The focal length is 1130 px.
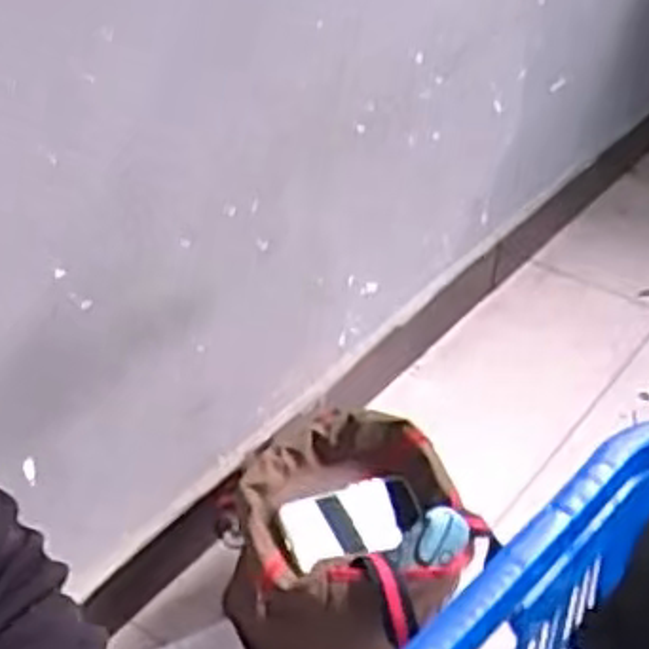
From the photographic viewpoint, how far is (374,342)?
4.301ft

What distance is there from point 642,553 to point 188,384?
46.3cm

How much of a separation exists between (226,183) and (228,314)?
0.464 feet

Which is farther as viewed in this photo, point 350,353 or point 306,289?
point 350,353

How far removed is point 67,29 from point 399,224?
610 mm

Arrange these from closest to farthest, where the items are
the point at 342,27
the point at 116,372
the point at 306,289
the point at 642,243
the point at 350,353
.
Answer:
the point at 116,372 → the point at 342,27 → the point at 306,289 → the point at 350,353 → the point at 642,243

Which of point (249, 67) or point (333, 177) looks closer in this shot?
point (249, 67)

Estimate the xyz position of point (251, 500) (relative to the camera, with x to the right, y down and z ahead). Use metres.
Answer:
(-0.066, 0.158, 1.007)

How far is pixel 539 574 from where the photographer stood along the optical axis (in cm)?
67.3

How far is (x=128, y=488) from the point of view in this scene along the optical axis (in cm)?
99.7

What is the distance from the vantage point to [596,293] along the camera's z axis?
61.08 inches

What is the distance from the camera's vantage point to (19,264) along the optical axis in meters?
0.78

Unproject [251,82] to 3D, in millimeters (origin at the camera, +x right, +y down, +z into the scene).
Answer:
(-61, -199, 936)

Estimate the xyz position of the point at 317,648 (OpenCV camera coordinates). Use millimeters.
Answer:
(-6, 293, 1015)

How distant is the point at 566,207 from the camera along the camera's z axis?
1.68m

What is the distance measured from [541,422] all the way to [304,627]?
0.52 metres

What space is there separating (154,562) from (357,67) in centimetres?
51.3

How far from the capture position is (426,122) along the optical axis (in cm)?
122.1

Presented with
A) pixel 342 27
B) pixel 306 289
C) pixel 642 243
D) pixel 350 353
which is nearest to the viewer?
pixel 342 27

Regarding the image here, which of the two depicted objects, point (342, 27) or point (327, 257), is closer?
point (342, 27)

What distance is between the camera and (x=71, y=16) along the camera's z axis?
701 millimetres

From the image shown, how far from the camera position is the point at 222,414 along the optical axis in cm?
108.6

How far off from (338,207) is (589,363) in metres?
0.48
